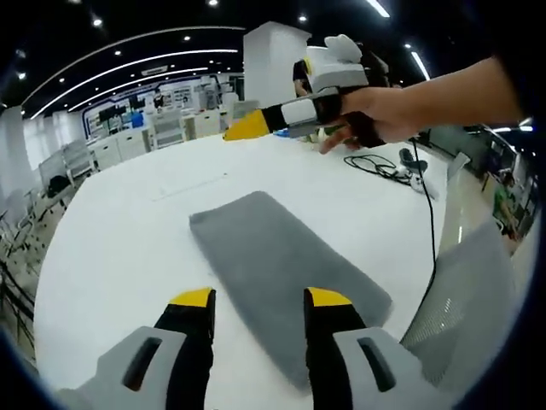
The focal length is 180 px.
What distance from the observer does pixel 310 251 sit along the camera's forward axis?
304 mm

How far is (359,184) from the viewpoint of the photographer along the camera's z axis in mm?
521

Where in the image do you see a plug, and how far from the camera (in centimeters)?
(400, 172), 56.7 centimeters

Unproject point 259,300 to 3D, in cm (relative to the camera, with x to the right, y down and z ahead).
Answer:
(-1.2, 12.8, 22.9)

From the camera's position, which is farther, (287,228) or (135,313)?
(287,228)

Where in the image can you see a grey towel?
[281, 256]

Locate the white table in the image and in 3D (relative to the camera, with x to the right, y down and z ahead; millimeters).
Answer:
(128,231), at (-326, 55, 326)

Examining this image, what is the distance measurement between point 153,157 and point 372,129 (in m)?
0.907

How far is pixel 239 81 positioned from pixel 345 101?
6.590 meters

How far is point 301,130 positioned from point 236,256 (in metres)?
0.218

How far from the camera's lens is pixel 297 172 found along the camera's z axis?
0.567 metres

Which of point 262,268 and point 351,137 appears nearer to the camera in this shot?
point 351,137

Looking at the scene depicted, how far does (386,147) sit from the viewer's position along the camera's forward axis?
0.984m

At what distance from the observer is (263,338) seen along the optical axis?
0.599ft

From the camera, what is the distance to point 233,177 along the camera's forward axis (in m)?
0.536

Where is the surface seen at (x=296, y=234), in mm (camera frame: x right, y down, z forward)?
(53, 50, 340)

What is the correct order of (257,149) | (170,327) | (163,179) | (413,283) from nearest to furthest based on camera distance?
(170,327) → (413,283) → (163,179) → (257,149)

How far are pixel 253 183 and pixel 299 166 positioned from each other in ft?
0.646

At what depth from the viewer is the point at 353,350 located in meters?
0.047

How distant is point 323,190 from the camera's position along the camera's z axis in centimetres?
48.2
